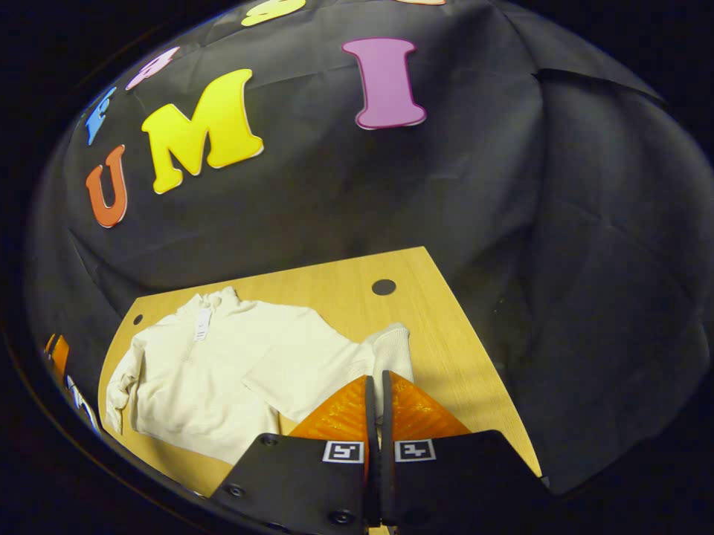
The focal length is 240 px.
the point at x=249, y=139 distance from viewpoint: 43 cm.
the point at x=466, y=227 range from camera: 61 cm.
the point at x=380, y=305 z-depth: 49 cm.
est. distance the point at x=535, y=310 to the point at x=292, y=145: 82 cm.
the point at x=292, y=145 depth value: 46 cm.
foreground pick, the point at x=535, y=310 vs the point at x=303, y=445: The point at x=303, y=445.
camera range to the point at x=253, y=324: 49 cm.
